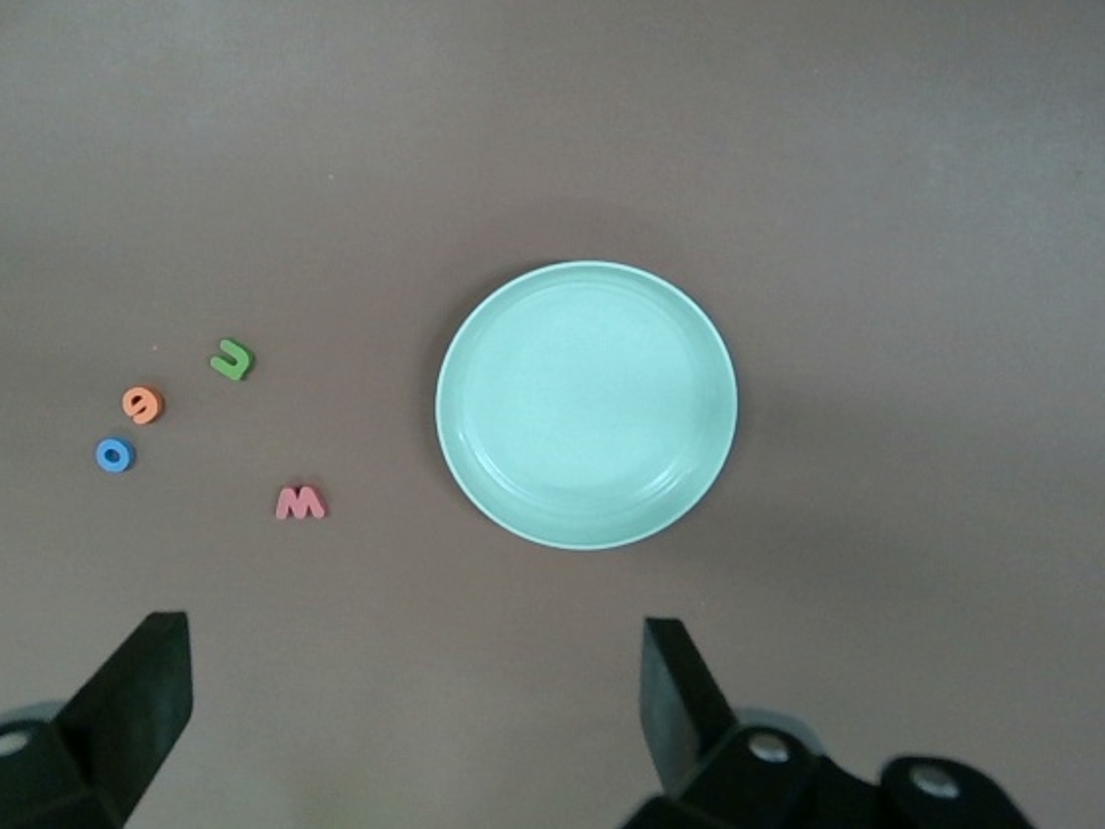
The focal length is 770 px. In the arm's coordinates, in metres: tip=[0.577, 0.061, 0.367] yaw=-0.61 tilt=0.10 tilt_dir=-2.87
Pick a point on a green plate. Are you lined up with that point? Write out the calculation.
Green plate: at (587, 404)
Spot straight below the gripper: (485, 342)
Offset right in the picture ≈ 0.070 m
Offset up in the picture ≈ -0.045 m
Picture right, in the arm's axes = (cos(yaw), sin(yaw)) = (cos(-0.61), sin(-0.61)) = (0.820, -0.573)
Picture up, in the arm's axes = (-sin(yaw), cos(yaw)) = (0.573, 0.820)
Move = offset right × picture right + offset up × picture up = 0.070 × (0.820, -0.573) + (-0.045) × (0.573, 0.820) = (0.032, -0.077) m
Target = tip + move = (0.577, 0.061) + (0.032, -0.077) = (0.609, -0.016) m
Distance to move = √(0.032² + (-0.077)²) = 0.083 m
Lined up (within 0.02 m)? 0.083 ≥ 0.02, so no
